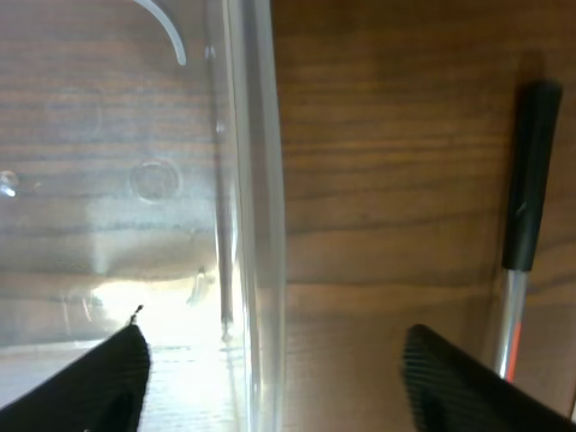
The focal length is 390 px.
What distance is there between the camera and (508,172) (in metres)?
0.185

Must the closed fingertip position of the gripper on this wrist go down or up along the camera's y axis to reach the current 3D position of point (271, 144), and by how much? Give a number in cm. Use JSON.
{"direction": "up", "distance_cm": 6.5}

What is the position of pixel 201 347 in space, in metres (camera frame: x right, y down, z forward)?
(-0.043, 0.065, 0.192)

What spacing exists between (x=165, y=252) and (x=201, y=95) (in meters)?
0.071

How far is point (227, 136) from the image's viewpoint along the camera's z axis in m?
0.162

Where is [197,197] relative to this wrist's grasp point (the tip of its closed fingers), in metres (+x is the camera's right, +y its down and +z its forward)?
(-0.036, -0.043, 0.073)

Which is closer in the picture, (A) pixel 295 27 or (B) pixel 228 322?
(A) pixel 295 27

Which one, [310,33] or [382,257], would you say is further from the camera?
[382,257]

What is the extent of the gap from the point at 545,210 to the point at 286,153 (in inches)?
5.22

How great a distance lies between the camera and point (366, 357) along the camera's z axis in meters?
0.208

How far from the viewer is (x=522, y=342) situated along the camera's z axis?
22.0 cm

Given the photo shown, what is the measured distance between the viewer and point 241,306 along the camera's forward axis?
18.8 centimetres

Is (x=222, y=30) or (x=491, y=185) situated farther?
(x=491, y=185)

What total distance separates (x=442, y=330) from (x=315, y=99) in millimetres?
139

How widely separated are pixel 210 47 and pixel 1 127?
0.290 feet

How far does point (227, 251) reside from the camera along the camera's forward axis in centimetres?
17.8

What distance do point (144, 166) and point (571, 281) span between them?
224 mm

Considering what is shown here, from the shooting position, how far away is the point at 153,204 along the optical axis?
16.7 cm

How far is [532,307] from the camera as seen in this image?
213 millimetres

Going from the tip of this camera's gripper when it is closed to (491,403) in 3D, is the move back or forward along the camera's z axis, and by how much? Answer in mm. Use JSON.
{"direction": "back", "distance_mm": 34}

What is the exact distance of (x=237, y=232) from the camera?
17.6 centimetres

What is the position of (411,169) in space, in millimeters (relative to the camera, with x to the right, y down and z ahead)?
(55, -21, 178)

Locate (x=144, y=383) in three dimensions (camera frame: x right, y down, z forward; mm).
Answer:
(-35, 40, 92)

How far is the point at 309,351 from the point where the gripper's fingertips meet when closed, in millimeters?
114

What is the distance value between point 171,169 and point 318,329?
0.107m
